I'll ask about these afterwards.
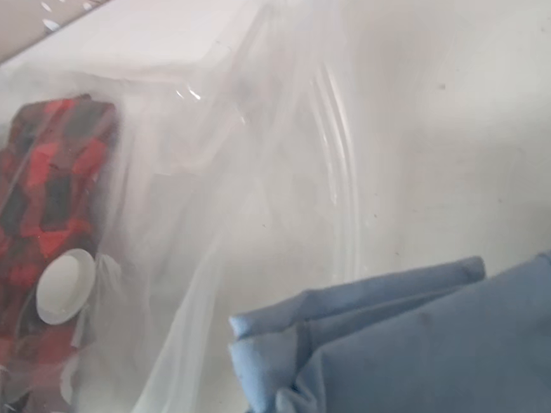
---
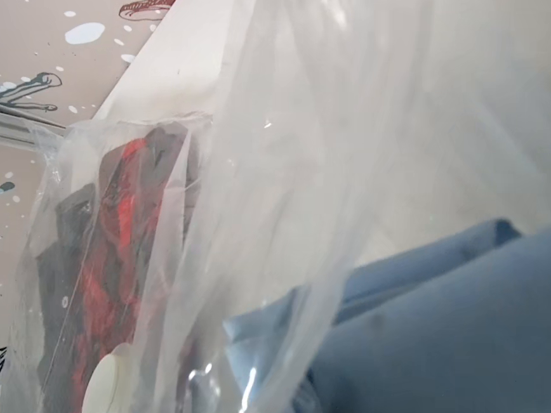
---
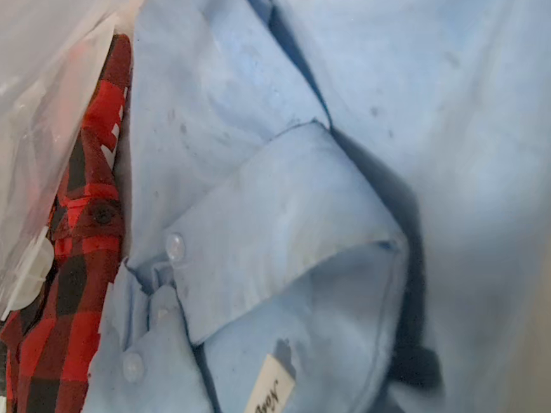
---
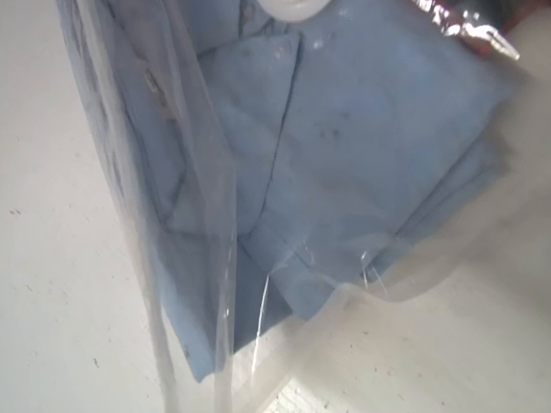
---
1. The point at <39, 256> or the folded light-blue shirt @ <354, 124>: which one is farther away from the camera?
The point at <39, 256>
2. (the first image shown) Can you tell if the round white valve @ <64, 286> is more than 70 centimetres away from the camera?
No
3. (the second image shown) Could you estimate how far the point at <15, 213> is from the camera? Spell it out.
Sixty-nine centimetres
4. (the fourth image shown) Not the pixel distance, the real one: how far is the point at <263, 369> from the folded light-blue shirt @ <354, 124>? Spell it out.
Twelve centimetres
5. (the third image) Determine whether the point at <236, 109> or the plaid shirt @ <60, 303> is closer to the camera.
The point at <236, 109>
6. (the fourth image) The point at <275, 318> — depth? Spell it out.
Twenty-one centimetres
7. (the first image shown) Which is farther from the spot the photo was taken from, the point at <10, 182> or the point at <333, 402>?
The point at <10, 182>
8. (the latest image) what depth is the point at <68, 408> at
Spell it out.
Twenty-six centimetres
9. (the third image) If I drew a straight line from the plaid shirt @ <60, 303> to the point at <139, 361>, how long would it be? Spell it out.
Fourteen centimetres
